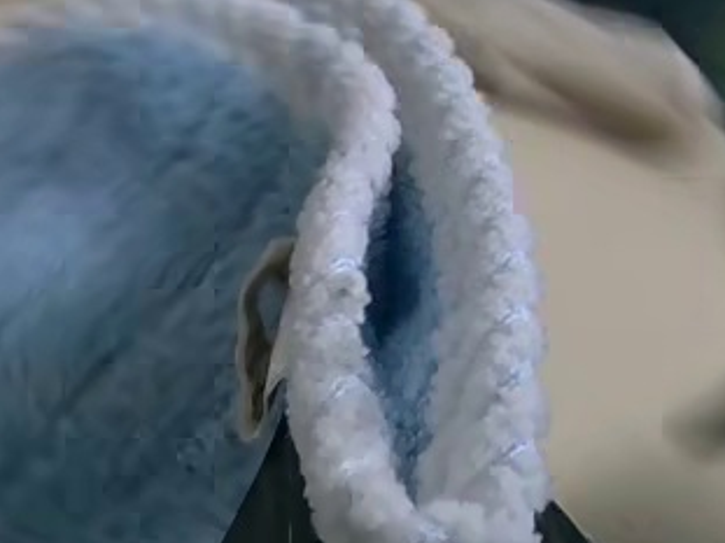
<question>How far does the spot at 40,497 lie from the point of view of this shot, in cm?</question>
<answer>About 11.8 cm.</answer>
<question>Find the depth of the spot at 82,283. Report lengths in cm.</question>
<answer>About 11.6 cm.</answer>
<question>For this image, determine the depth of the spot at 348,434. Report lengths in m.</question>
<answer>About 0.067 m.</answer>
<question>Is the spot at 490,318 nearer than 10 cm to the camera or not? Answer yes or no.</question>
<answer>Yes.</answer>
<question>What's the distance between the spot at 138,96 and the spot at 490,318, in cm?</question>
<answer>About 6.0 cm.</answer>
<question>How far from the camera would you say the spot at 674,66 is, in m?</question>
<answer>About 0.617 m.</answer>
